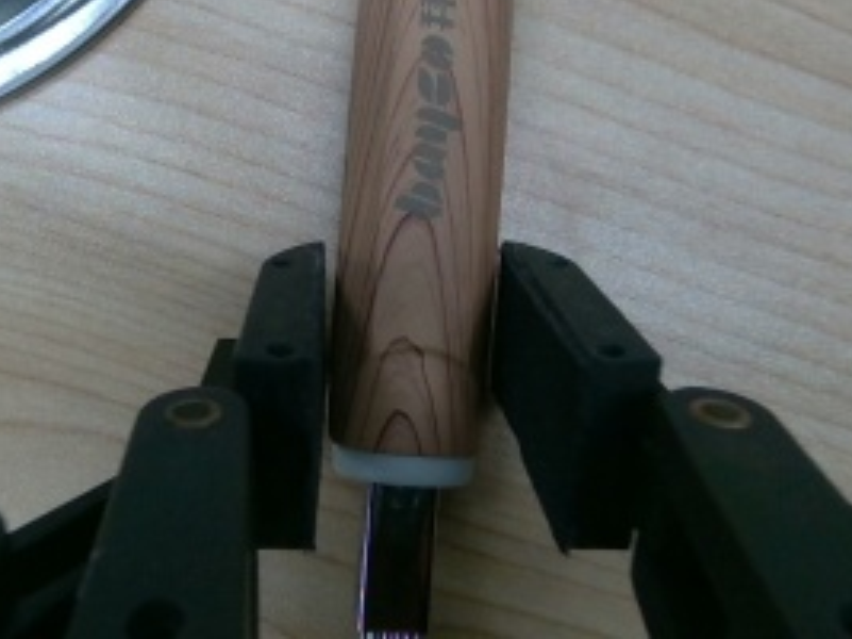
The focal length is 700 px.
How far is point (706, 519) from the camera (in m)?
0.057
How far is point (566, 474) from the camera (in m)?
0.074
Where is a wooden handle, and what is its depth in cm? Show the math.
Location: (432, 49)
Opposite edges: (349, 155), (499, 168)
Size in pixels = sqrt((499 - 349)**2 + (168 - 155)**2) = 151 px
True size ~ 1.9 cm
Distance = focal length * true size / size in pixels = 700 * 1.9 / 151 = 8.8 cm
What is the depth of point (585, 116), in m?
0.113
